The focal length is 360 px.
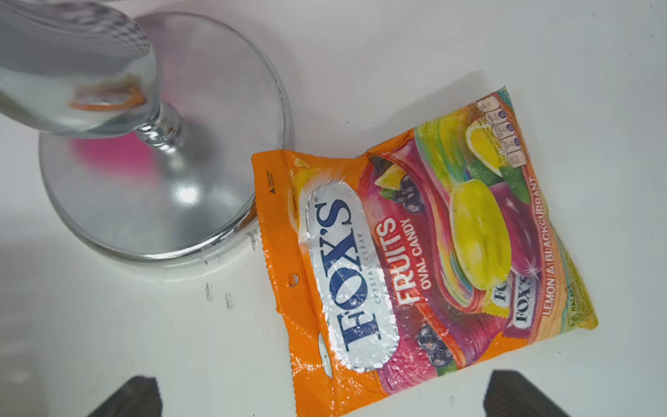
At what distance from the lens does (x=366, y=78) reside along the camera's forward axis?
252 mm

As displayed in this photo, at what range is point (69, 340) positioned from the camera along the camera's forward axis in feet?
0.663

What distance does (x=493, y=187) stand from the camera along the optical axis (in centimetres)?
21.4

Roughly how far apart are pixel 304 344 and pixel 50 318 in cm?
15.5

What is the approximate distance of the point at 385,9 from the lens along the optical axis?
0.264m

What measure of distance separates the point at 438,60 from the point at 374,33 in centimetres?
5.0

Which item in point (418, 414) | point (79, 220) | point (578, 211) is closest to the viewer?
point (79, 220)

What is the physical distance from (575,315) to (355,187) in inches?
5.43

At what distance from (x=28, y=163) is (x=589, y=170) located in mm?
377

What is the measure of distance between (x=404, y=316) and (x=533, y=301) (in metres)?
0.072

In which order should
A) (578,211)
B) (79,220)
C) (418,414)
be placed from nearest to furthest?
(79,220), (418,414), (578,211)

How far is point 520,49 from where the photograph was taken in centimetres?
26.9

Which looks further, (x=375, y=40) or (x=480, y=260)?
(x=375, y=40)

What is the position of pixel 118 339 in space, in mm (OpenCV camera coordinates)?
(-129, 73, 205)

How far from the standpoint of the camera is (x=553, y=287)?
0.212m

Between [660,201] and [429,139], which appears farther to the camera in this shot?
[660,201]

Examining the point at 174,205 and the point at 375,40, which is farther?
the point at 375,40

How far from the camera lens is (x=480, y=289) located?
8.03 inches

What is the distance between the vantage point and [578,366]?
233 mm

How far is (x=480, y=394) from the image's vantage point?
0.224 m

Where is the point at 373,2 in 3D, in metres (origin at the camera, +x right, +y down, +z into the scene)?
(0.030, -0.146, 0.264)

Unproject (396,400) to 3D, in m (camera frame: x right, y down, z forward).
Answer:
(0.035, 0.102, 0.218)

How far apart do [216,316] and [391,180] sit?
0.130m
